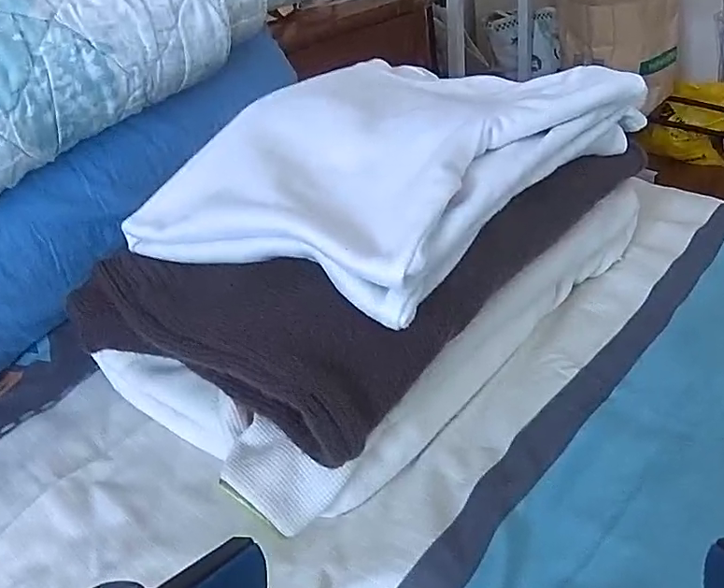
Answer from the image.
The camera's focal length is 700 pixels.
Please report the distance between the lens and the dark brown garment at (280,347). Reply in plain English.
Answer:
It's roughly 33.4 centimetres from the lens.
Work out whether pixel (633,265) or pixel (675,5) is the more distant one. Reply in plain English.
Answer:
My answer is pixel (675,5).
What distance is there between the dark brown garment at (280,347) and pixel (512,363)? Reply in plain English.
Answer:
~19.8 centimetres
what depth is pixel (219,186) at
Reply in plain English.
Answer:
It's roughly 43.0 centimetres from the lens.
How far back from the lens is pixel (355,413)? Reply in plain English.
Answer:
32.9 centimetres or so.
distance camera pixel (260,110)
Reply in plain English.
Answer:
It's 49.0 centimetres away.
